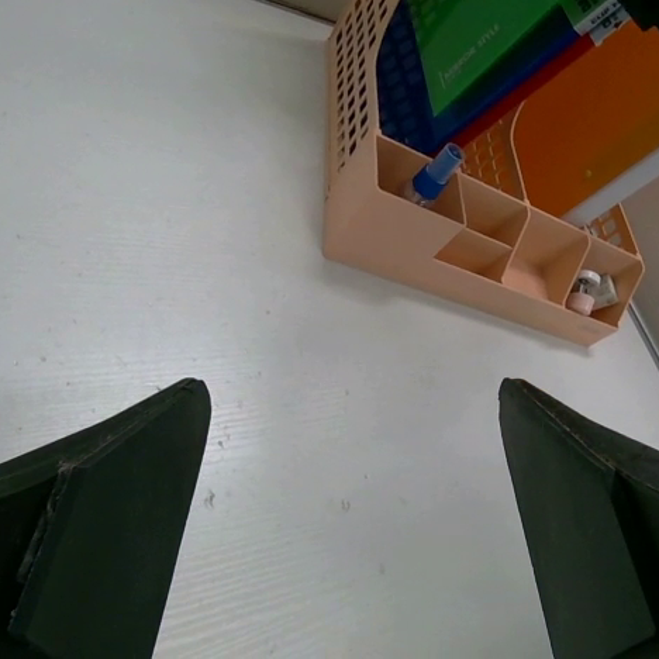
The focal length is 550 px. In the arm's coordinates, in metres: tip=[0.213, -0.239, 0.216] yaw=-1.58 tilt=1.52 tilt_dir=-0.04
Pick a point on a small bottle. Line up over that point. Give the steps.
Small bottle: pixel (421, 190)
Going straight down, the gripper lands at: (170, 553)
Offset right in the picture ≈ 0.113 m
Offset up in the picture ≈ 0.257 m
Picture right, in the arm's axes = (cos(yaw), sin(yaw)) = (cos(-1.58), sin(-1.58)) = (-0.009, -1.000)
Picture up, in the arm's axes = (-sin(yaw), cos(yaw)) = (1.000, -0.009)
Move = offset right × picture right + offset up × picture up = 0.113 × (-0.009, -1.000) + 0.257 × (1.000, -0.009) = (0.256, -0.115) m
Goal = tip + move = (0.213, -0.239) + (0.256, -0.115) = (0.469, -0.354) m
Distance to move = √(0.256² + (-0.115)²) = 0.281 m
Lined up before moving (within 0.02 m)? 0.281 ≥ 0.02, so no
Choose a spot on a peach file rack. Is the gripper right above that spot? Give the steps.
Peach file rack: pixel (487, 251)
Going straight down, the gripper lands at: (170, 553)
Offset right in the picture ≈ 0.203 m
Offset up in the picture ≈ 0.261 m
Picture right, in the arm's axes = (cos(yaw), sin(yaw)) = (cos(-1.58), sin(-1.58)) = (-0.009, -1.000)
Picture up, in the arm's axes = (-sin(yaw), cos(yaw)) = (1.000, -0.009)
Move = offset right × picture right + offset up × picture up = 0.203 × (-0.009, -1.000) + 0.261 × (1.000, -0.009) = (0.259, -0.205) m
Goal = tip + move = (0.213, -0.239) + (0.259, -0.205) = (0.472, -0.444) m
Distance to move = √(0.259² + (-0.205)²) = 0.330 m
Lined up (within 0.02 m)? 0.330 ≥ 0.02, so no
